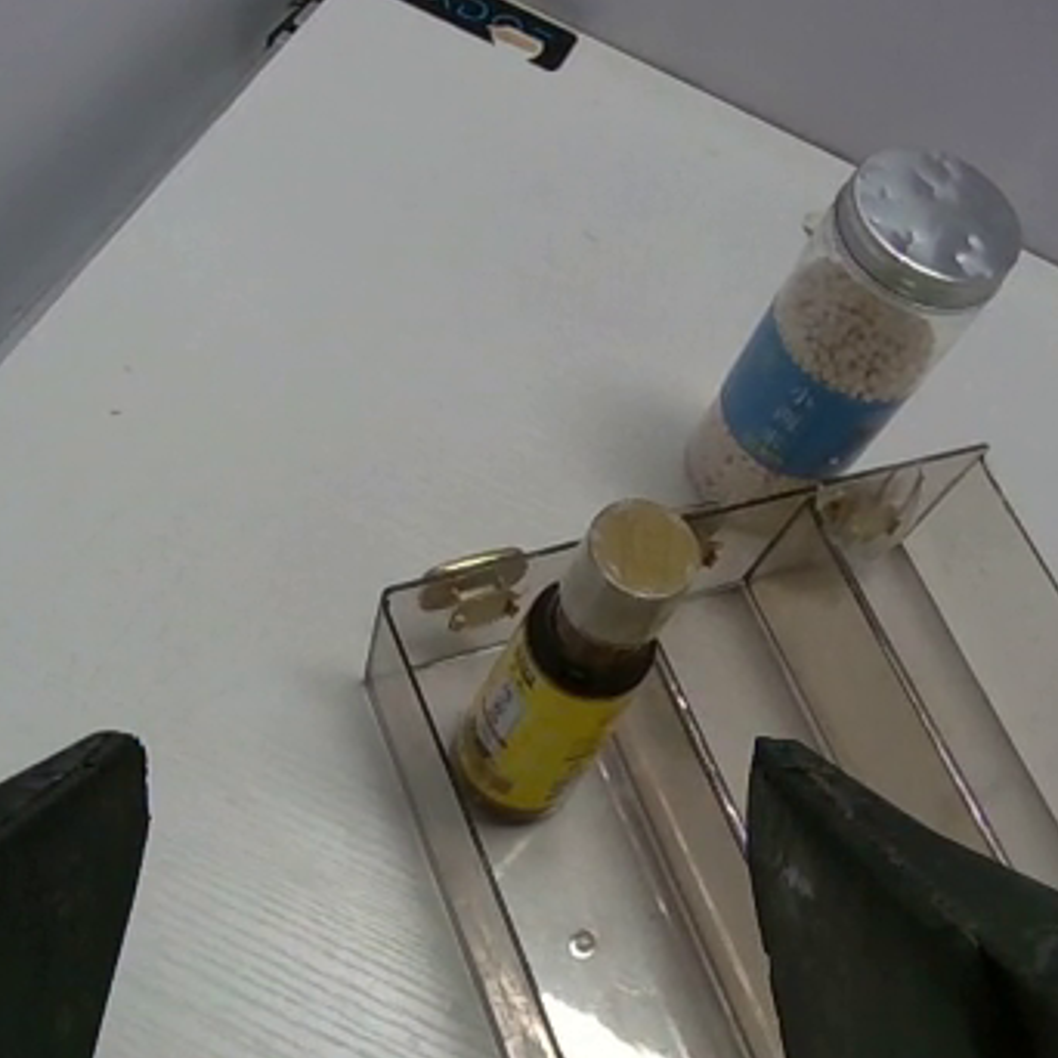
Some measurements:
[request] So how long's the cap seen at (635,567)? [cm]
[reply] approx. 3.7 centimetres
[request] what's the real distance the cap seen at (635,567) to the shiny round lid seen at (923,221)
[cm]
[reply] approx. 17.2 centimetres
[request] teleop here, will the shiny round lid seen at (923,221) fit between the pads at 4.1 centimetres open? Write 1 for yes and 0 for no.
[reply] 0
